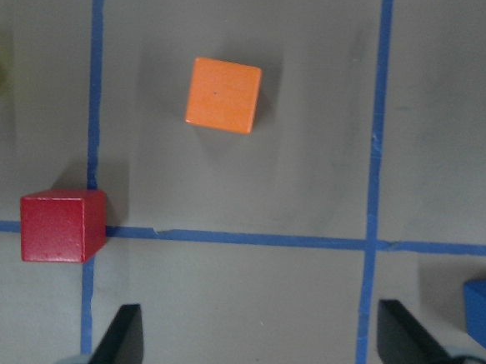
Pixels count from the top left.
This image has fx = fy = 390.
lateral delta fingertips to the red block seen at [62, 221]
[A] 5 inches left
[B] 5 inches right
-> A
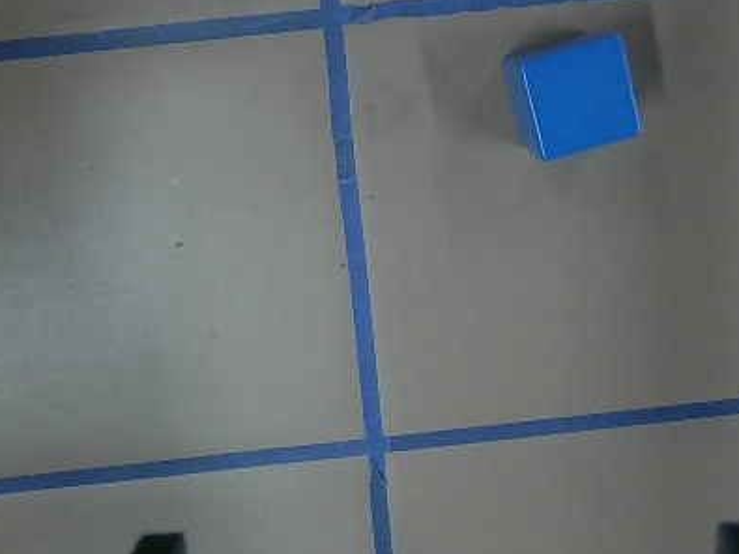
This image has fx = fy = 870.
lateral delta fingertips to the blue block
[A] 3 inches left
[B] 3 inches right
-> B
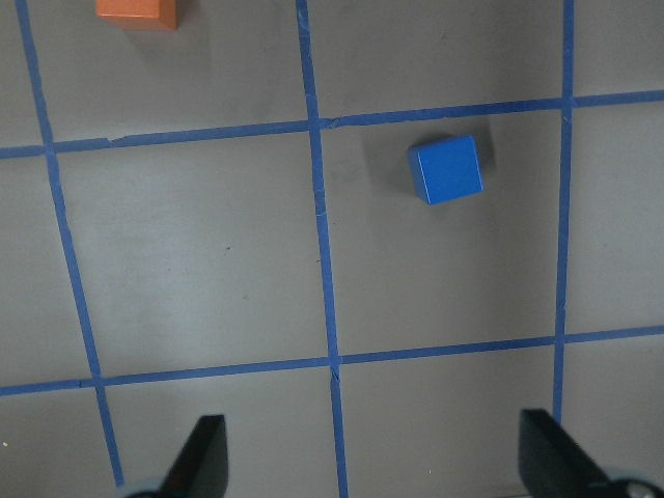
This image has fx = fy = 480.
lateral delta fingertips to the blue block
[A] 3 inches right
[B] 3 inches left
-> A
